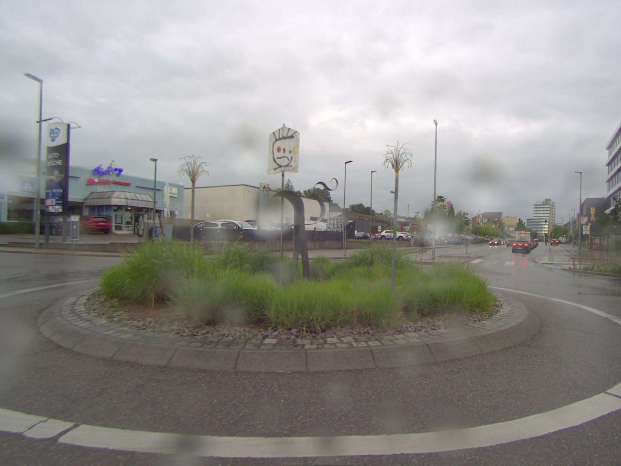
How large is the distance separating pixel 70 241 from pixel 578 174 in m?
25.9

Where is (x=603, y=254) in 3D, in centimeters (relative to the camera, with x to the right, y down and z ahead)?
(1425, 101, 1796)

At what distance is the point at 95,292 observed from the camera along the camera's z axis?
303 inches

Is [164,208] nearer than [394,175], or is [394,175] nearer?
[394,175]

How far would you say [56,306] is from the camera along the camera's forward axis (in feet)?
22.0

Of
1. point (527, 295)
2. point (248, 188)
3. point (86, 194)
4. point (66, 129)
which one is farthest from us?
point (248, 188)

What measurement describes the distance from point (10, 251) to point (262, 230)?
1455 cm

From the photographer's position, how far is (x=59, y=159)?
841 inches

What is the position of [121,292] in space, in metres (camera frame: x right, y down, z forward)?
(-3.59, 1.10, 7.42)

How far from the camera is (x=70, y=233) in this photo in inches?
815

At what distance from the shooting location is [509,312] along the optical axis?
20.7 ft

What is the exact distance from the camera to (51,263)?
47.2 feet

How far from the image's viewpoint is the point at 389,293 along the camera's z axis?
5.72 meters

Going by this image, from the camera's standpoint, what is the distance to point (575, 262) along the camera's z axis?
61.1ft

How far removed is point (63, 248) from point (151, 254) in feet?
52.3

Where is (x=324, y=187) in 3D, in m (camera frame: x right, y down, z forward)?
(0.39, -1.18, 10.36)

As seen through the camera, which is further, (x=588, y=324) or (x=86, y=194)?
(x=86, y=194)

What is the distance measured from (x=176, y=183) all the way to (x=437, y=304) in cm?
4447

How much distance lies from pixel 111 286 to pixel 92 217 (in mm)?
29105

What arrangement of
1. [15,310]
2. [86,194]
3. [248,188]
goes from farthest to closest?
[248,188]
[86,194]
[15,310]

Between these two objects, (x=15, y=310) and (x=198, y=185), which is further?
(x=198, y=185)

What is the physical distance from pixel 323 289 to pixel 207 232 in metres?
22.9

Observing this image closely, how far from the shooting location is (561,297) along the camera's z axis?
919cm
